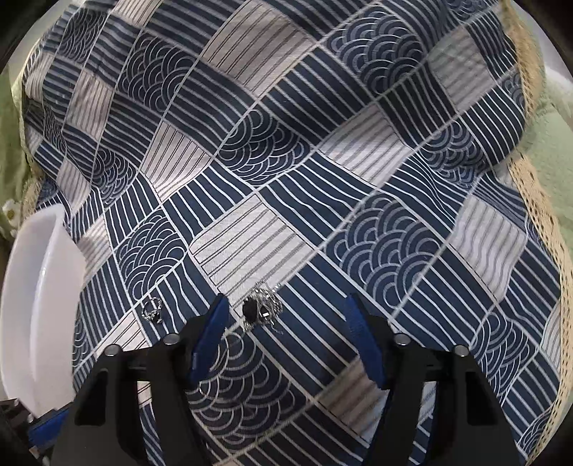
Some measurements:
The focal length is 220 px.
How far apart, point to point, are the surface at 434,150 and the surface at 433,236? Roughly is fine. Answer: around 4 inches
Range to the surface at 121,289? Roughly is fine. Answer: around 6 inches
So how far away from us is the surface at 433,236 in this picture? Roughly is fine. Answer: around 6 inches
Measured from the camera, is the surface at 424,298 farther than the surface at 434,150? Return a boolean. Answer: false
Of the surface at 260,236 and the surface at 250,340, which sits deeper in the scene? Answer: the surface at 260,236
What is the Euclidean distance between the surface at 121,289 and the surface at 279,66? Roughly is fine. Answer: around 9 inches
